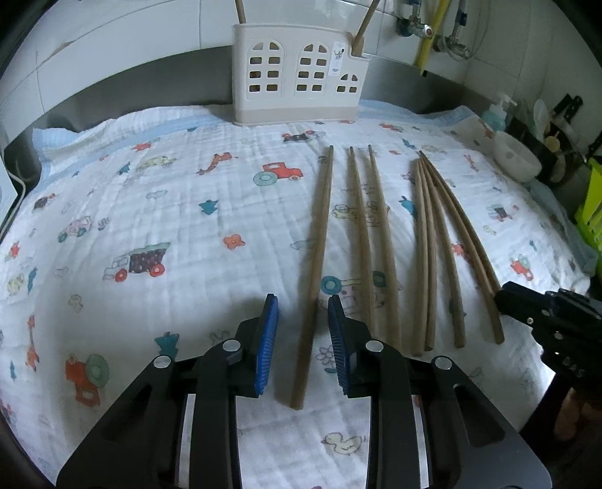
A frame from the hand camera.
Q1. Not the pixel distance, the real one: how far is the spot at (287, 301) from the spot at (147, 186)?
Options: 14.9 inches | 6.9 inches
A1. 6.9 inches

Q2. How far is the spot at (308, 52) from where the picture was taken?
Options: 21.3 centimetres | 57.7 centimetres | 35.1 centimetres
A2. 21.3 centimetres

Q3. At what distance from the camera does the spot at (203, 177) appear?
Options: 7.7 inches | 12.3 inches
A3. 7.7 inches

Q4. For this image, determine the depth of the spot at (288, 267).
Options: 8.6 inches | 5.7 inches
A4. 5.7 inches

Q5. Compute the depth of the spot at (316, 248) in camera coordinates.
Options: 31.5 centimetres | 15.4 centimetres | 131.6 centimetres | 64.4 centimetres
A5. 15.4 centimetres

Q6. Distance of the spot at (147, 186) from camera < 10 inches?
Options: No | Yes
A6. Yes

